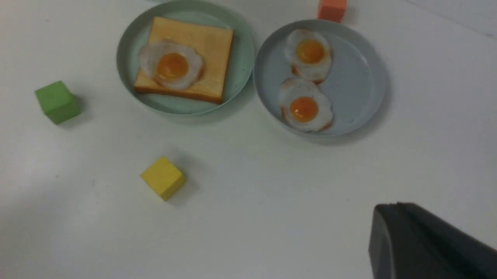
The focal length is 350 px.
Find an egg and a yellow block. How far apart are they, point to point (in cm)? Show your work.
Egg: pixel (171, 64), depth ~ 47.2 cm
Yellow block: pixel (163, 176), depth ~ 41.1 cm
Offset in the image plane ~ 14.5 cm
Depth offset = 47.2 - 41.1 = 6.1 cm
Straight-line distance = sqrt(offset in the image plane**2 + depth offset**2) = sqrt(14.5**2 + 6.1**2) = 15.7 cm
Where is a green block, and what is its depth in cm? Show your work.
Location: (59, 105)
Edges: (50, 85), (66, 120)
Size in pixels = sqrt((66 - 50)**2 + (120 - 85)**2) = 38 px
Real size ~ 4.7 cm
Depth = focal length * real size / size in pixels = 350 * 4.7 / 38 = 43.3 cm
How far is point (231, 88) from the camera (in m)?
0.493
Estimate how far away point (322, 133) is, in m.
0.483
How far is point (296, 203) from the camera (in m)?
0.449
